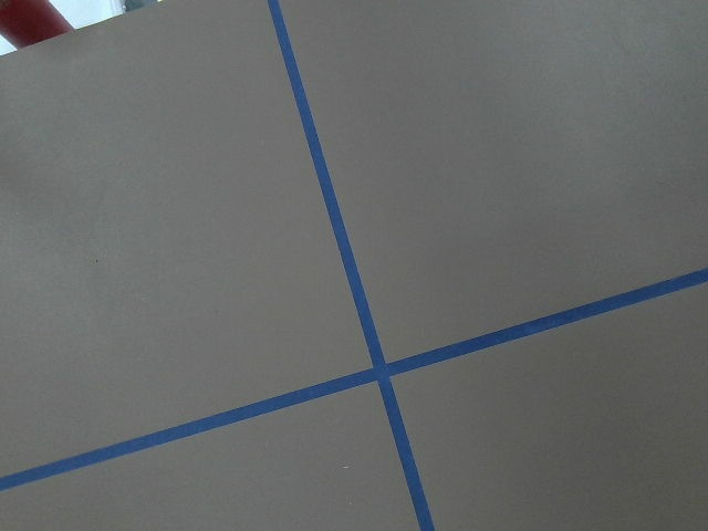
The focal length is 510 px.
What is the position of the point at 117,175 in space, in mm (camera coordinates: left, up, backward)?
(212, 83, -460)

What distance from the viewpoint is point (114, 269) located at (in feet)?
1.443

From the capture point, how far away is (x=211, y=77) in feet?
1.551

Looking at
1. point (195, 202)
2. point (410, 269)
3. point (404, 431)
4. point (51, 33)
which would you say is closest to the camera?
point (404, 431)

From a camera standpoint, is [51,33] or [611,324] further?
[51,33]

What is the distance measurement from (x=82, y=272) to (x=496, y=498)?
37.9 cm

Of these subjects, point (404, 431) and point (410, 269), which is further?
point (410, 269)

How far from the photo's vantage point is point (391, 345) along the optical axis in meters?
0.402

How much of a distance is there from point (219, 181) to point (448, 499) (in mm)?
315

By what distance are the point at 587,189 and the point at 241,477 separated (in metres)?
0.353

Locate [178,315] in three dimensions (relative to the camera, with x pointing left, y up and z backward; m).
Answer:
(0.145, -0.039, -0.424)

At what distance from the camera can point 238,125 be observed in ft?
1.505

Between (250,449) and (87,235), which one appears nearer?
(250,449)

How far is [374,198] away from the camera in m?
0.430

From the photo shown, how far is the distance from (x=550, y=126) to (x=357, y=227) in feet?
0.594

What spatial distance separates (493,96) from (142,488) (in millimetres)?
427

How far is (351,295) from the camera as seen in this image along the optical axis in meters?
0.414

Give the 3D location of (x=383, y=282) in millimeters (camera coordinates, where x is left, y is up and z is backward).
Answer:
(-23, -11, -413)

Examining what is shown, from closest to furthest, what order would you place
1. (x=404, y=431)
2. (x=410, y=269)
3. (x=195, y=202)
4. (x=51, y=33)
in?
(x=404, y=431) → (x=410, y=269) → (x=195, y=202) → (x=51, y=33)

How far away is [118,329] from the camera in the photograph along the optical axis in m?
0.427

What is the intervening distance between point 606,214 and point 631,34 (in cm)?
16.6

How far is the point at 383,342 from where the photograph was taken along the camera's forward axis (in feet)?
1.321

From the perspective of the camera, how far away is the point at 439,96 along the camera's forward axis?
445 millimetres
